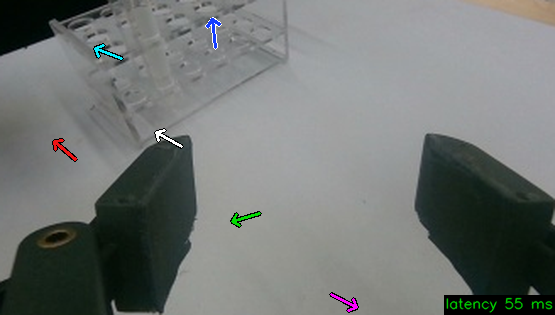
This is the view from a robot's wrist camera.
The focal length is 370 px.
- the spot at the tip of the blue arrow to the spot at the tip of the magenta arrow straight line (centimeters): 20.6
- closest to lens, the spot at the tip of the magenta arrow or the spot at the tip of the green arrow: spot at the tip of the magenta arrow
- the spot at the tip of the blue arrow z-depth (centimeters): 25.9
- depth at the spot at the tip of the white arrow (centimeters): 27.8
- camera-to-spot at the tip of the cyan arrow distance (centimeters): 23.1
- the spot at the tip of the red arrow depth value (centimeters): 28.1
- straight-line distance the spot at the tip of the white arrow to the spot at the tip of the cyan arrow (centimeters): 7.2
